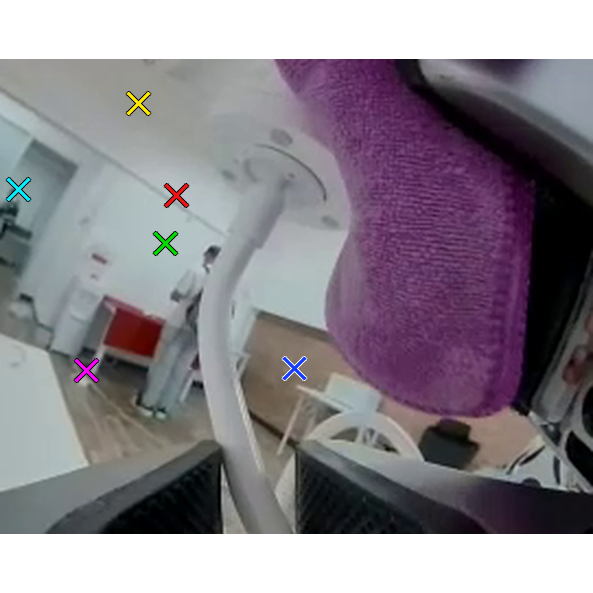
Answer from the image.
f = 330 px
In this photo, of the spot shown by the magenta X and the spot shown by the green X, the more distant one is the spot shown by the green X.
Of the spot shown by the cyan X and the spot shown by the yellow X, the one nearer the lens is the spot shown by the yellow X.
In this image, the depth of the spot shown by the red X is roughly 13.6 feet.
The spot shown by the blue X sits 14.7 feet from the camera.
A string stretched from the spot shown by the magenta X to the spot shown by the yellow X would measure 10.8 feet.
